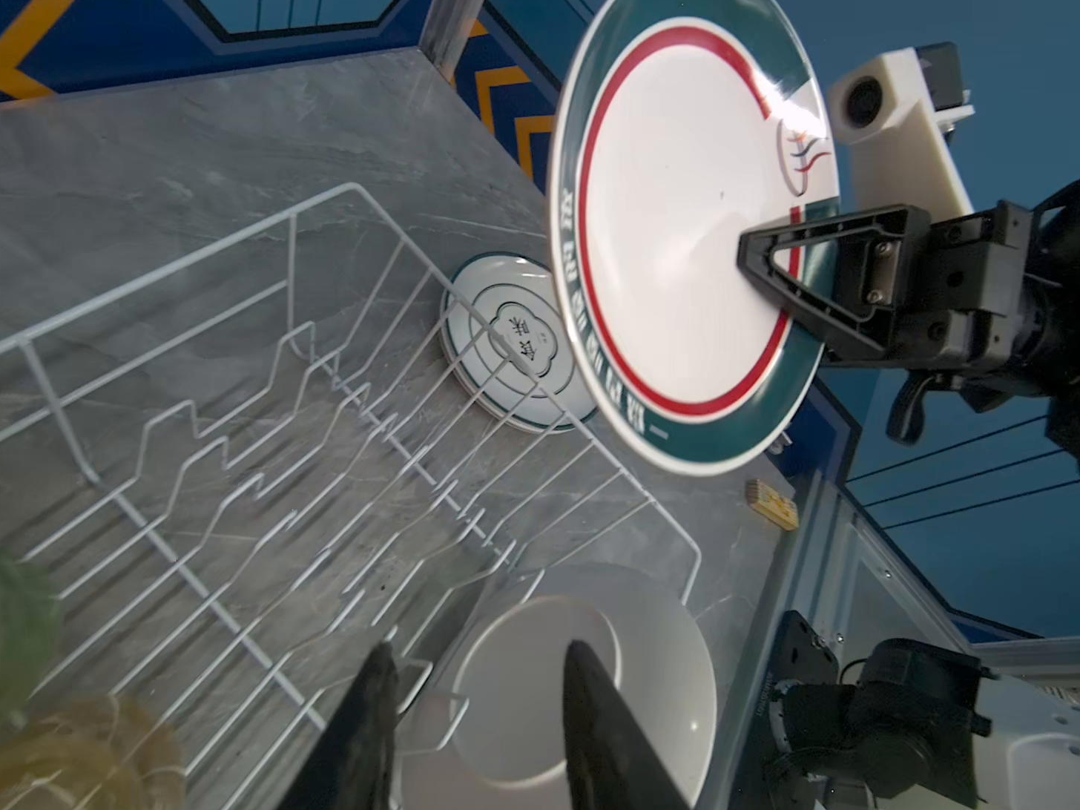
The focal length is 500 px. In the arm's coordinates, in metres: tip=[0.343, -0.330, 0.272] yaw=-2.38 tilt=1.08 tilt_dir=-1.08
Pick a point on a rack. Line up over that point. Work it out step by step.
Rack: pixel (299, 514)
Going straight down, the gripper lands at: (280, 704)
Gap right in the image ~ -0.008 m, ignoring height (the point only appears right of the landing spot because of the viewpoint)
Gap up in the image ~ 0.103 m
Image right, in the arm's axes = (cos(yaw), sin(yaw)) = (cos(-2.38), sin(-2.38)) = (-0.724, -0.690)
Image up, in the arm's axes = (-sin(yaw), cos(yaw)) = (0.690, -0.724)
Move = gap right * image right + gap up * image up = -0.008 * (-0.724, -0.690) + 0.103 * (0.690, -0.724) = (0.077, -0.069) m
Goal = tip + move = (0.343, -0.330) + (0.077, -0.069) = (0.420, -0.399) m
Length of the move = sqrt(0.077**2 + (-0.069)**2) = 0.103 m
Lined up before moving (within 0.02 m)? 0.103 >= 0.02, so no
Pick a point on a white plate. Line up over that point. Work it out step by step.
White plate: pixel (506, 285)
Going straight down, the gripper lands at: (280, 704)
Gap right in the image ~ 0.147 m
Gap up in the image ~ 0.332 m
Image right, in the arm's axes = (cos(yaw), sin(yaw)) = (cos(-2.38), sin(-2.38)) = (-0.724, -0.690)
Image up, in the arm's axes = (-sin(yaw), cos(yaw)) = (0.690, -0.724)
Move = gap right * image right + gap up * image up = 0.147 * (-0.724, -0.690) + 0.332 * (0.690, -0.724) = (0.123, -0.342) m
Goal = tip + move = (0.343, -0.330) + (0.123, -0.342) = (0.466, -0.672) m
Length of the move = sqrt(0.123**2 + (-0.342)**2) = 0.363 m
Lined up before moving (within 0.02 m)? 0.363 >= 0.02, so no
